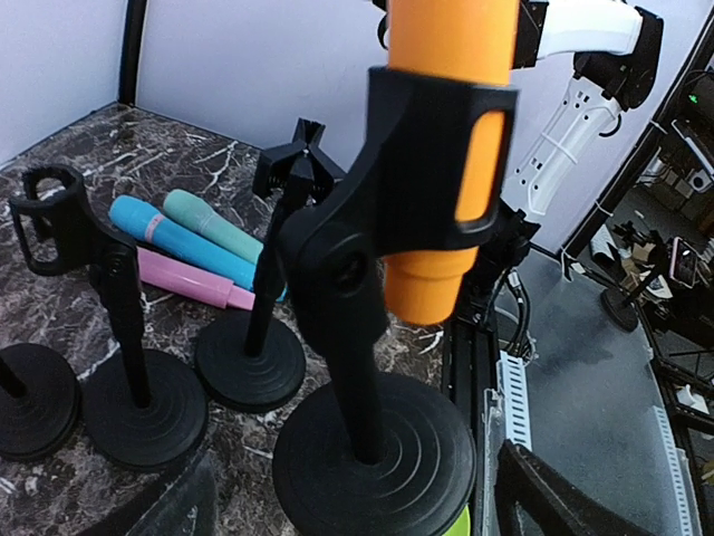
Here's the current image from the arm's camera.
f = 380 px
* **the stand at 145,408 left/right from fingers (millimeters):** 168 to the left
* **the orange microphone at 457,39 L-R distance from jaws (millimeters):** 22 to the right
* **Euclidean distance to the pink microphone at 184,279 from fingertips (millimeters):** 328
* **forward distance from the fingertips along the gripper's pointing direction to the stand at 145,408 (millimeters):** 137
* **the orange microphone at 457,39 forward distance from tips along the gripper's pointing direction (millimeters):** 24
